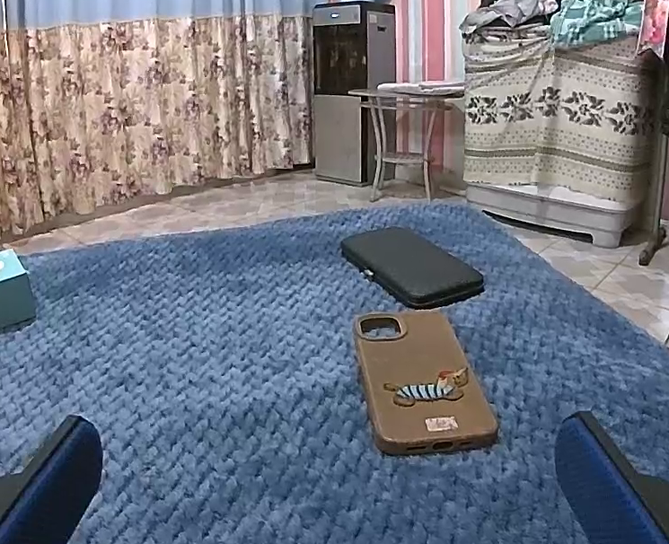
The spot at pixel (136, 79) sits 252 centimeters from the camera.
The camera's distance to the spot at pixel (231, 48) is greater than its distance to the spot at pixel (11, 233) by 59 centimeters.
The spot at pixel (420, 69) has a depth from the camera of 295 centimeters.
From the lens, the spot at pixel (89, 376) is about 38 centimeters away.
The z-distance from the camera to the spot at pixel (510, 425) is 32 centimeters.
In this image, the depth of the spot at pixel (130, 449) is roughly 30 centimeters.
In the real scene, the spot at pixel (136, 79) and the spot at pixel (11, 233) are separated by 97 centimeters, point to point.
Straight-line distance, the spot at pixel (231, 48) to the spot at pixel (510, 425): 290 centimeters.
